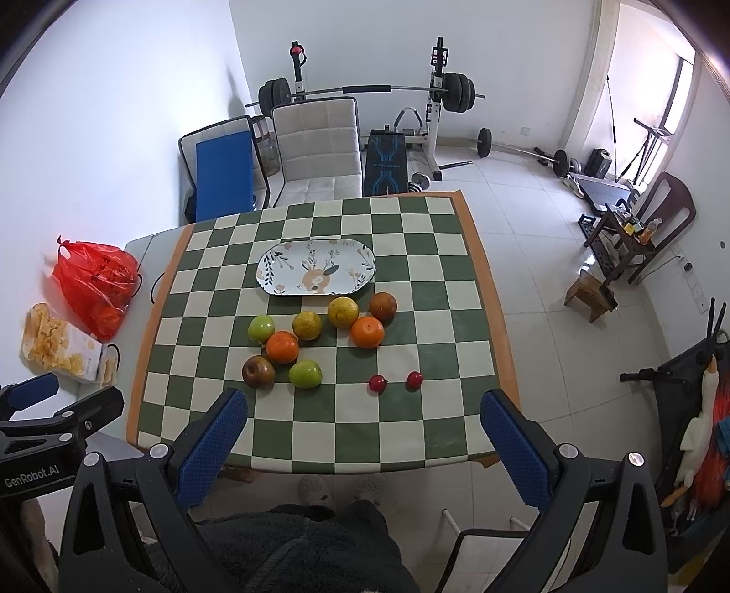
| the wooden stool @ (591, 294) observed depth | 1.18 meters |
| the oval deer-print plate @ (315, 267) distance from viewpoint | 0.63 meters |
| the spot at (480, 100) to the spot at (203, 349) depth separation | 1.21 meters |
